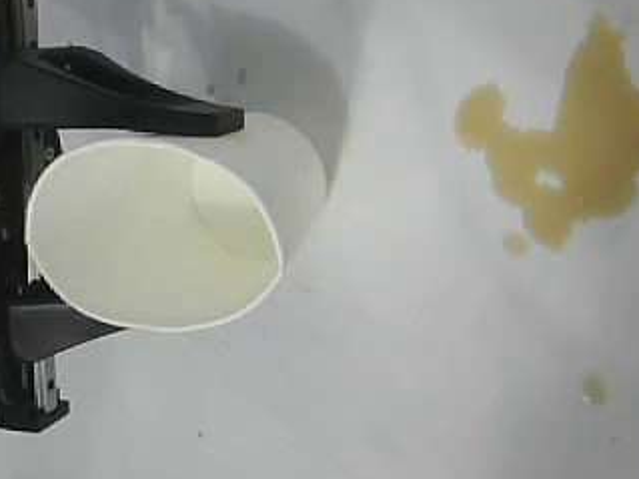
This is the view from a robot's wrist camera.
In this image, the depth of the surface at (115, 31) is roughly 17.6 in.
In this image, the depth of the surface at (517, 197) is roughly 12.3 in.
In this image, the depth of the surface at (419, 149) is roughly 13.2 in.
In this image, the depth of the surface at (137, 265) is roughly 12.9 in.
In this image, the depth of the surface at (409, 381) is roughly 13.9 in.
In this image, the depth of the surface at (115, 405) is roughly 19.4 in.
